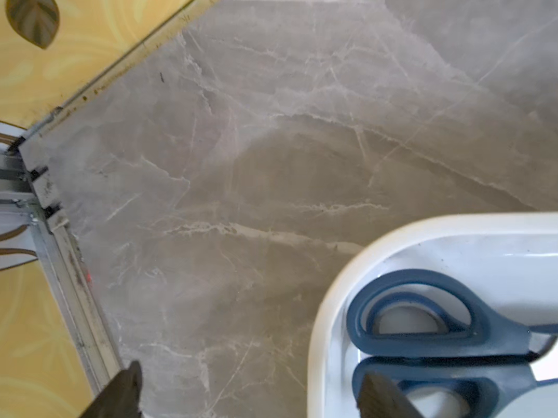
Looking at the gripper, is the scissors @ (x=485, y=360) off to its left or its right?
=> right
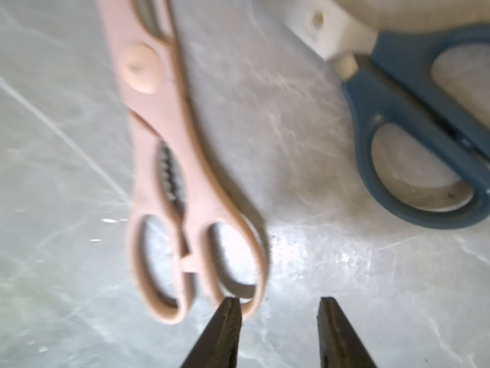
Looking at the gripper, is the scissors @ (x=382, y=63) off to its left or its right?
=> right
